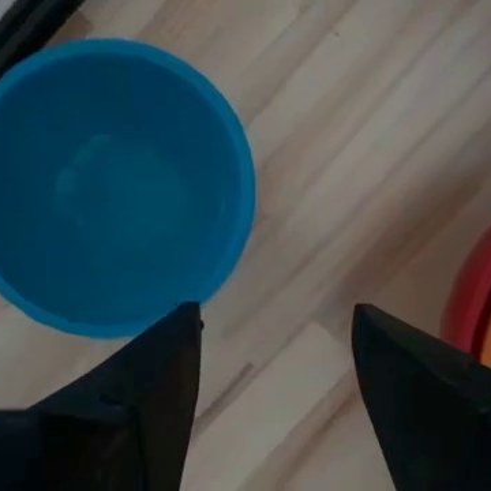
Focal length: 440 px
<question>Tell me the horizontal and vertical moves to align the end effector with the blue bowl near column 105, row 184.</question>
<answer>97 mm left, then 0 mm up</answer>
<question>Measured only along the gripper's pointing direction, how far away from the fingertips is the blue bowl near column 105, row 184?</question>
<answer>172 mm</answer>
